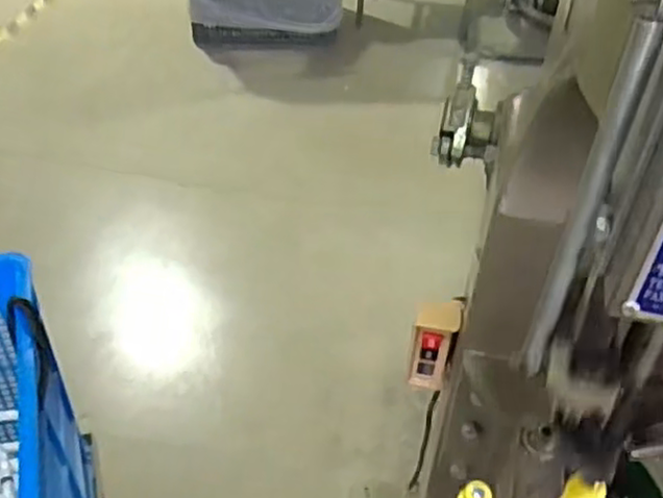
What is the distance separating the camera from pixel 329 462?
5.290 ft

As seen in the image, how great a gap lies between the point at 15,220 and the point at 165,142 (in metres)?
0.615

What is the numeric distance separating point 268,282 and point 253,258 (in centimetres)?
13.6

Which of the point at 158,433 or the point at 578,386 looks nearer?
the point at 578,386

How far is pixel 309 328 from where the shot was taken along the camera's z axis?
1944 mm

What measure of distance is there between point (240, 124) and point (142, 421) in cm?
127.6

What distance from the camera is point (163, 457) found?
5.717 feet

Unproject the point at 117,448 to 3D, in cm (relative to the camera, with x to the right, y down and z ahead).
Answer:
(-52.1, 48.5, 177.0)

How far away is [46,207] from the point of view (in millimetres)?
2410

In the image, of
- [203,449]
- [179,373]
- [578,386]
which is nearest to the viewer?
[578,386]

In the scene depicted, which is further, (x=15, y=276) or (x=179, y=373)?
(x=179, y=373)

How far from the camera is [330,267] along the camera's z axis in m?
2.100

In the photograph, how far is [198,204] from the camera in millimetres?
2457

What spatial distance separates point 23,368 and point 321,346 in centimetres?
96.2

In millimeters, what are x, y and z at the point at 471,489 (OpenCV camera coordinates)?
(88, 151, 458)

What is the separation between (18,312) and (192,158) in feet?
5.299

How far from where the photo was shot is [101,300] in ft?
6.906

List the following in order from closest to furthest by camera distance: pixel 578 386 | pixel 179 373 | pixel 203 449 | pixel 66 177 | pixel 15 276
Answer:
pixel 578 386 → pixel 15 276 → pixel 203 449 → pixel 179 373 → pixel 66 177

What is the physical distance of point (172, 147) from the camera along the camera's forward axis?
8.796 ft

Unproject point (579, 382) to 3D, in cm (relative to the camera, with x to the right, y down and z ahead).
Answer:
(11.1, 6.0, 32.8)

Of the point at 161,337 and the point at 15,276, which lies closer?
the point at 15,276

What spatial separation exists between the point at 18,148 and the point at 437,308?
226.7cm

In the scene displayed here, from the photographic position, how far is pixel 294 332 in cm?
194.4
